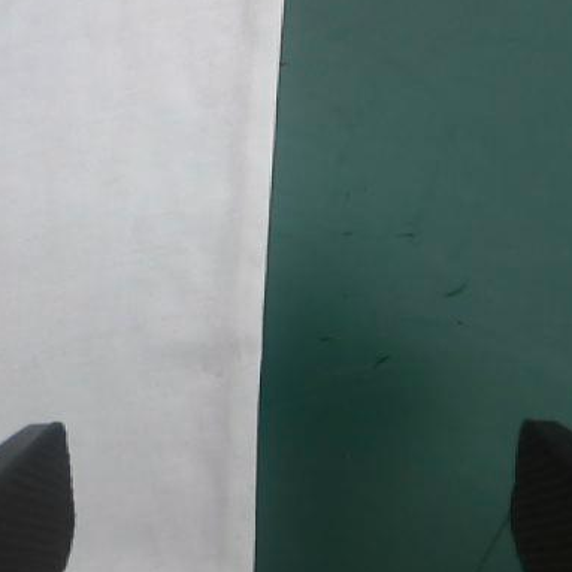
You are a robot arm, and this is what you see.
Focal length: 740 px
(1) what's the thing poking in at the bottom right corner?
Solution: It looks like a dark, ridged gripper fingertip.
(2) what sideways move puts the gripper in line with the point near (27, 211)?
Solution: Left: 83 millimeters
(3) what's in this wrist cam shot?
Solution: A close view of a flat pale grey-white surface beside a dark green one with a few dark scuff marks, with dark gripper fingertips at the lower left and right edges.
